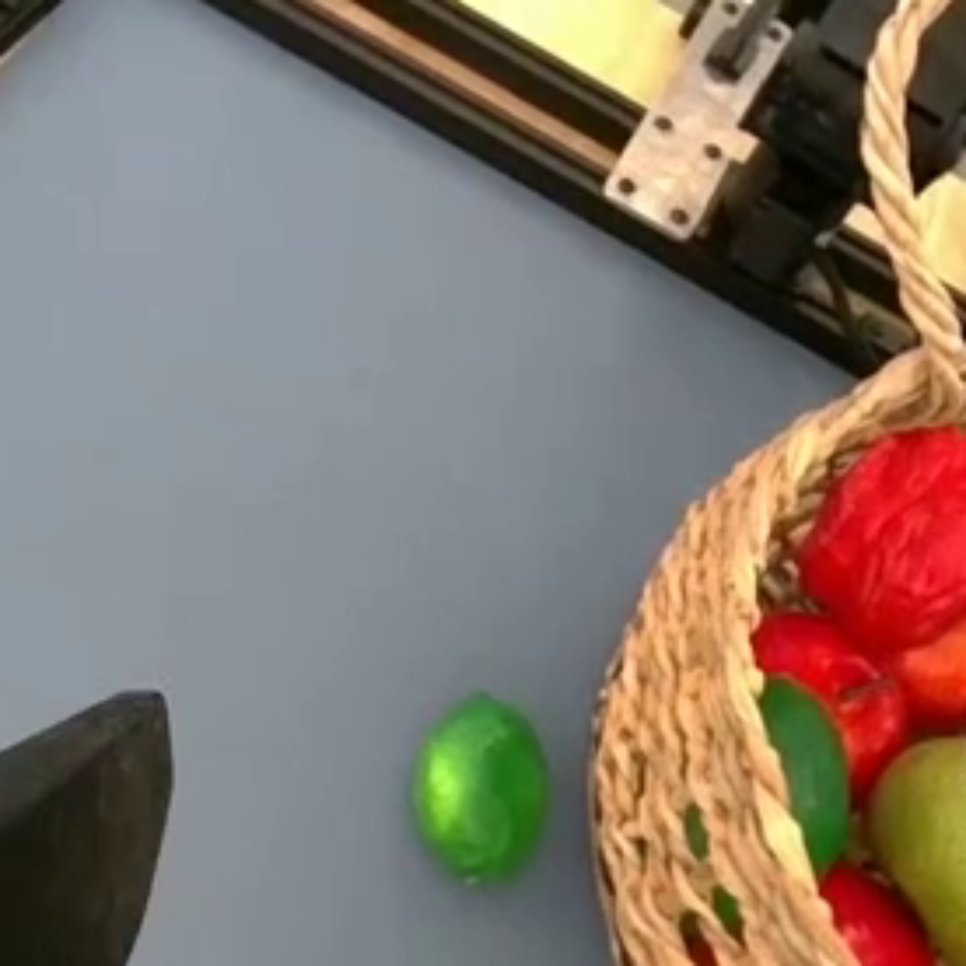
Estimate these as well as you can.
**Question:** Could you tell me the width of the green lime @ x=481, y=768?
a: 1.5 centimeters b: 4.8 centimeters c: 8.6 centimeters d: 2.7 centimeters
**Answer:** b

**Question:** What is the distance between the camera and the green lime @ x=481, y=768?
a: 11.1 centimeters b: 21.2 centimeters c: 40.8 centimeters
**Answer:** c

